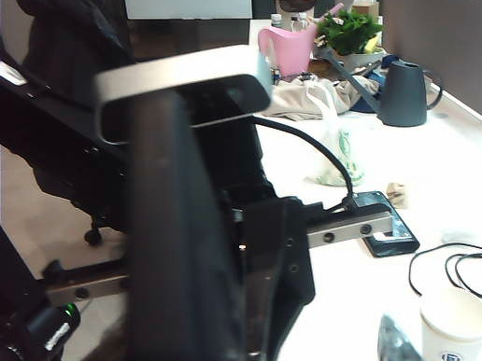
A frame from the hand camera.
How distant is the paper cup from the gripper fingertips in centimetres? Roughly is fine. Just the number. 41
